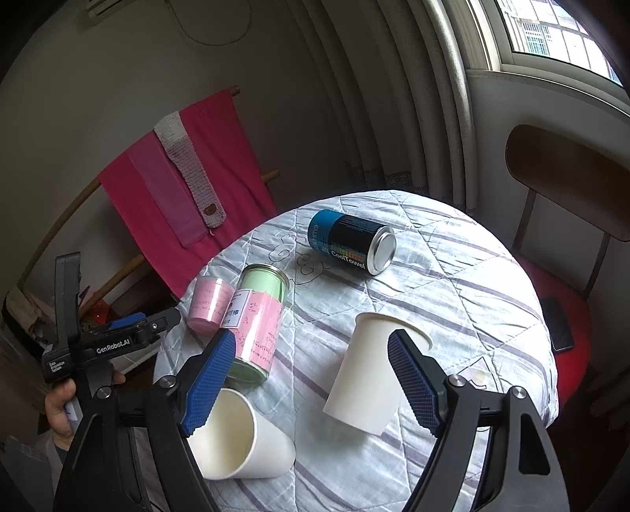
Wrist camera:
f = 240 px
Question: What depth does the camera see the spot at pixel (256,139) at (millimetres)?
Answer: 1173 millimeters

Question: Give a pixel on the small pink container, and its distance along the optical axis in millimetres.
Answer: (208,301), 302 millimeters

Question: Point to a pink-and-green tall can, then give the depth in millimetres.
Answer: (258,321), 242 millimeters

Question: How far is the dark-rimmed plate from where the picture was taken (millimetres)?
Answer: not in frame

Question: Is it the spot at pixel (357,448) or the spot at pixel (249,193) that's farther from the camera?
Answer: the spot at pixel (249,193)

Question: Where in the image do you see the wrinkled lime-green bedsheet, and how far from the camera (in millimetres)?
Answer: not in frame

